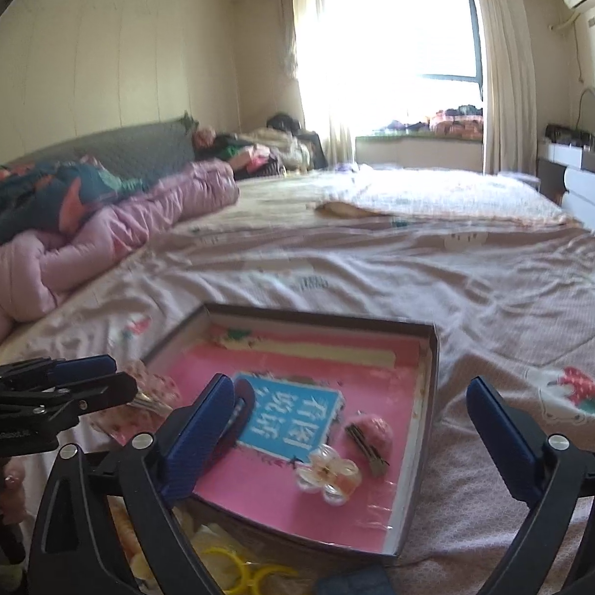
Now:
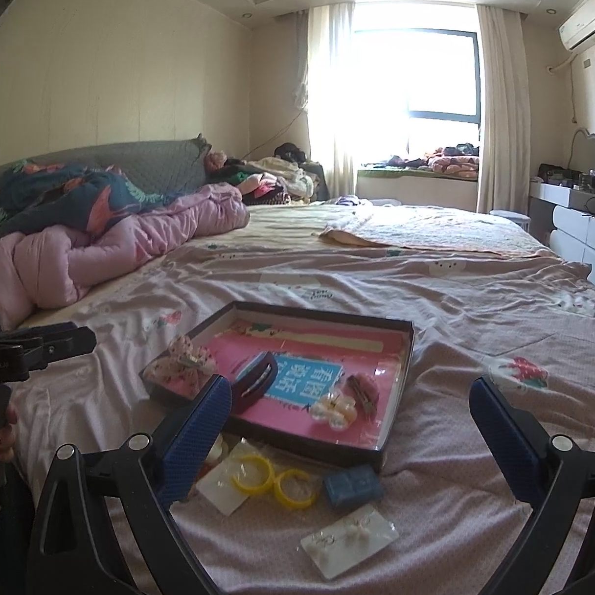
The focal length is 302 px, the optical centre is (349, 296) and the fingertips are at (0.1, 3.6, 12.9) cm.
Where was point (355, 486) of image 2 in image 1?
out of view
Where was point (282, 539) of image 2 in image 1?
out of view
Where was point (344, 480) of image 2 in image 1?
[342, 590]
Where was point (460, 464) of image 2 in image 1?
[503, 548]
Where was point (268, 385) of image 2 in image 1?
[242, 427]
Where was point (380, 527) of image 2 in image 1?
out of view
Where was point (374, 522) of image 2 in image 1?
out of view
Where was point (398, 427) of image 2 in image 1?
[419, 491]
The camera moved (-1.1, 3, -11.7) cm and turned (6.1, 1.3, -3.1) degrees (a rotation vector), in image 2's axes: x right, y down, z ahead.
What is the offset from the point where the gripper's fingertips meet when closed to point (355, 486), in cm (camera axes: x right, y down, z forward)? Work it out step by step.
Same point in image 1: out of view, so can't triangulate
Estimated depth ≈ 20.1 cm
Right of the camera ≈ 0.5 cm
Down from the camera ≈ 14.8 cm
From the fingertips = (right, down, depth) - fingertips = (0.5, 14.8, 20.1) - (0.1, 3.6, 12.9) = (0.4, 11.2, 7.2) cm
If I closed now, would that point be between the fingertips? no
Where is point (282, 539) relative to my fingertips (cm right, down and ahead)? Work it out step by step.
Same point in image 1: out of view, so can't triangulate
Estimated depth ≈ 16.8 cm
Right of the camera ≈ -5.1 cm
Down from the camera ≈ 18.4 cm
From the fingertips = (right, down, depth) - fingertips = (-5.1, 18.4, 16.8) - (0.1, 3.6, 12.9) = (-5.2, 14.8, 3.9) cm
If I closed now, would that point be between the fingertips? no
